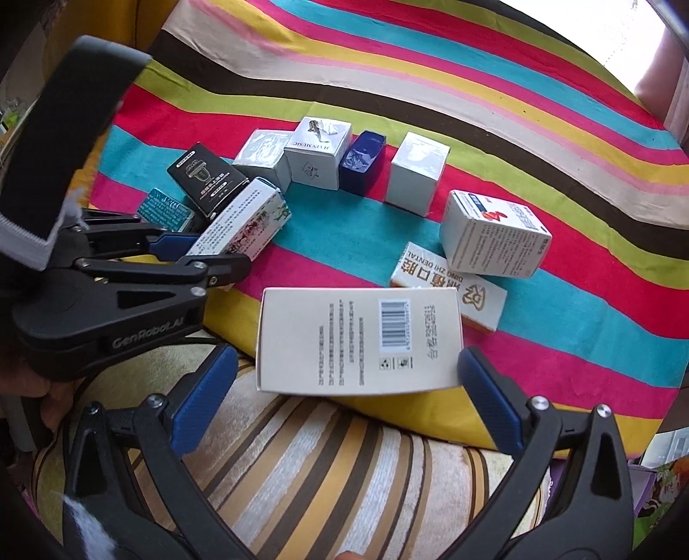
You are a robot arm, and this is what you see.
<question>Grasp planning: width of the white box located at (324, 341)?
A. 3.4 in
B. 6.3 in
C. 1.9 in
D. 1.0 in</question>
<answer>C</answer>
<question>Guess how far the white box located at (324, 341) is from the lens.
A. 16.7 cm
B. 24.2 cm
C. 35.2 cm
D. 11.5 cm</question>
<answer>D</answer>
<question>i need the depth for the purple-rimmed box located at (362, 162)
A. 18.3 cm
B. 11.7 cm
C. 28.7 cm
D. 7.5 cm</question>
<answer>A</answer>
